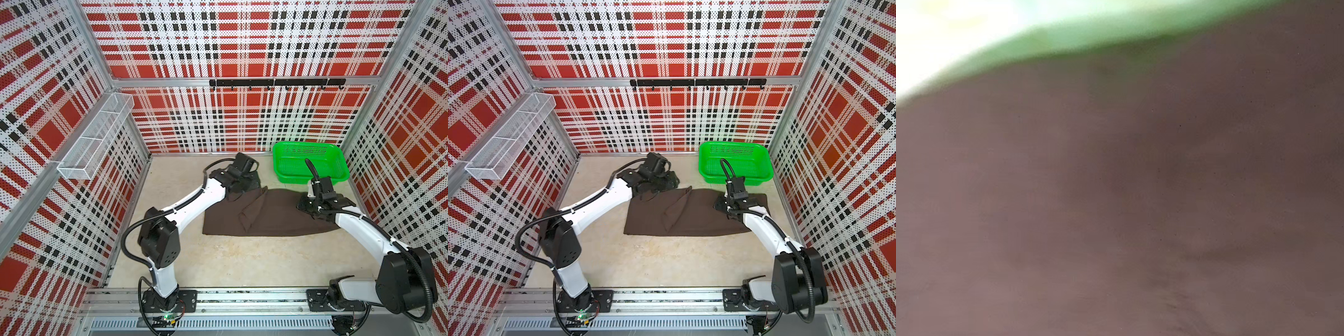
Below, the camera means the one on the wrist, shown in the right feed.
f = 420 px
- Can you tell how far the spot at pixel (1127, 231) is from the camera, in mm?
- 184 millimetres
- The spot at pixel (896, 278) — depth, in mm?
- 188 millimetres
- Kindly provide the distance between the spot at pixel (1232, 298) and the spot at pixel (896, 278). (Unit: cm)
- 15.7 centimetres
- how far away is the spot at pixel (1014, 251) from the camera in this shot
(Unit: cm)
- 18.6 centimetres
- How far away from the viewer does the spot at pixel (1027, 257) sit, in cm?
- 18.5 centimetres
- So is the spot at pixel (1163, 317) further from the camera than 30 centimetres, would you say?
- no
